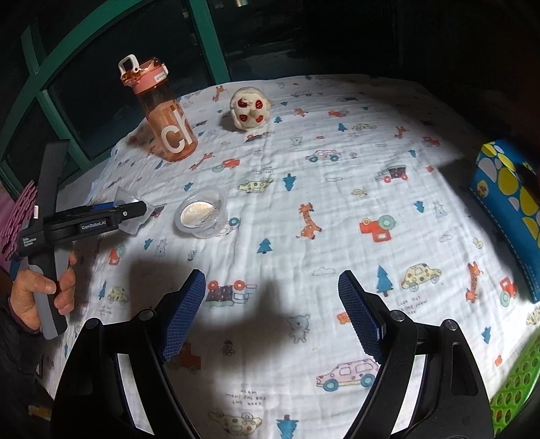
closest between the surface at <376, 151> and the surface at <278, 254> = surface at <278, 254>
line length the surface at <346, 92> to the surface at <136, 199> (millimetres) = 525
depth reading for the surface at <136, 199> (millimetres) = 237
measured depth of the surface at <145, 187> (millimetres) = 348
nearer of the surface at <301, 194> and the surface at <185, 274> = surface at <185, 274>
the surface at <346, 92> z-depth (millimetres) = 446
